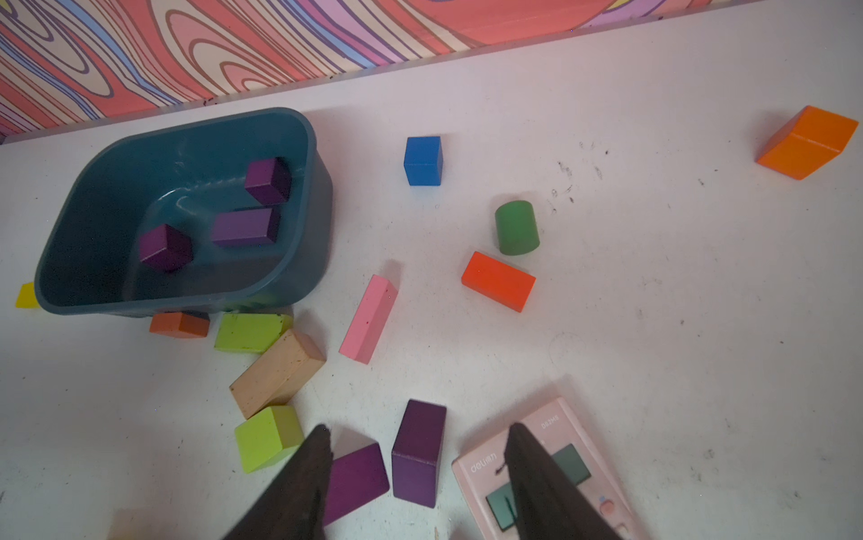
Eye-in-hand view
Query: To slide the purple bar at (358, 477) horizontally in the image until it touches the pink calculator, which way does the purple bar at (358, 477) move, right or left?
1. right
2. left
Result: 1
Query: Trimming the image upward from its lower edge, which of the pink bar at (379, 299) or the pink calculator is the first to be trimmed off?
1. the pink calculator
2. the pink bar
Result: 1
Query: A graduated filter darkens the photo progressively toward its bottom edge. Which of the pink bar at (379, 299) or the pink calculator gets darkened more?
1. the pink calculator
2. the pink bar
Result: 1
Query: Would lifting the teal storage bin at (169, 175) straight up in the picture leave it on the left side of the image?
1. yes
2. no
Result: 1
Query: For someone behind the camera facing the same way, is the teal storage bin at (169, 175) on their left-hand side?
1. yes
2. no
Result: 1
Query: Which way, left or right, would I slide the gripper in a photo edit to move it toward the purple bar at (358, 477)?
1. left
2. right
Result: 1
